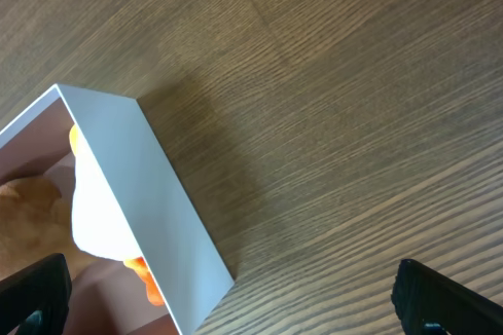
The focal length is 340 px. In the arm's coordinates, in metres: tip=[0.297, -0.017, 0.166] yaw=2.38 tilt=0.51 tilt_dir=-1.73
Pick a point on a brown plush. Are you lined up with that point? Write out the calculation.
Brown plush: pixel (18, 222)
Going straight down, the gripper lands at: (306, 190)
Offset right in the image ≈ -0.237 m
Offset up in the image ≈ -0.031 m
Image right, in the arm's axes = (cos(yaw), sin(yaw)) = (cos(2.38), sin(2.38)) = (-0.724, 0.690)
Image up, in the arm's axes = (-sin(yaw), cos(yaw)) = (-0.690, -0.724)
Move = offset right × image right + offset up × image up = -0.237 × (-0.724, 0.690) + (-0.031) × (-0.690, -0.724) = (0.193, -0.141) m
Target = tip + move = (0.297, -0.017) + (0.193, -0.141) = (0.490, -0.158) m
Distance to move = √(0.193² + (-0.141)²) = 0.239 m
Lined up (within 0.02 m)? 0.239 ≥ 0.02, so no
